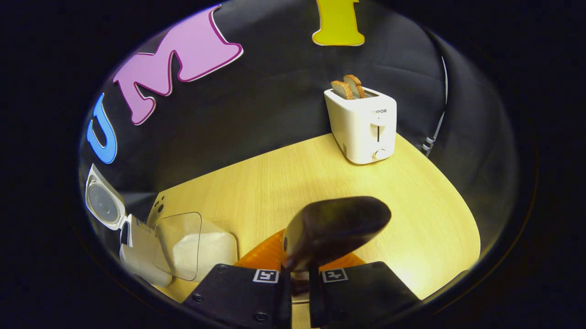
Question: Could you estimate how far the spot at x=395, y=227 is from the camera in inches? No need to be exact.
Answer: 8 inches

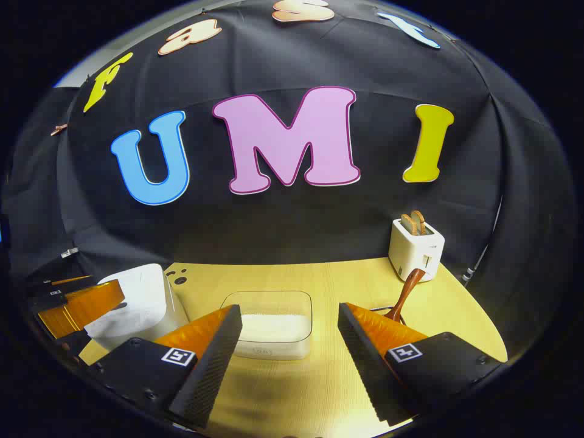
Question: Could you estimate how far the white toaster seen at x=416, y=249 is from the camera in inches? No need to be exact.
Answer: 18 inches

